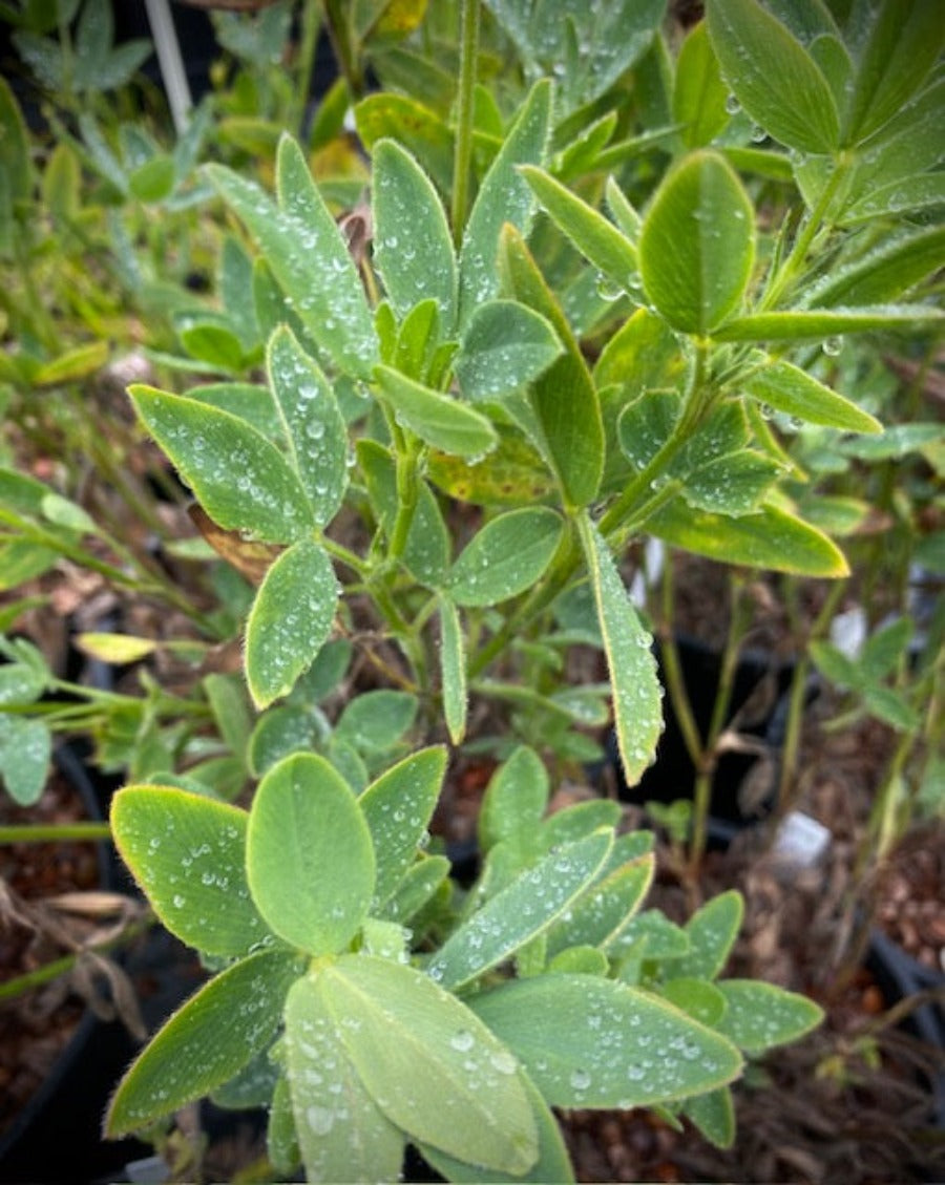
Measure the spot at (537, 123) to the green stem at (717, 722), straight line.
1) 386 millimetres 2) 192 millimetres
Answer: 2)
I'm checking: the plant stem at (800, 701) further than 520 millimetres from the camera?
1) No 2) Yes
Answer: 1)
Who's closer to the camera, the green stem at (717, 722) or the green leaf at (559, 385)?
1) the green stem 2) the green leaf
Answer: 2)
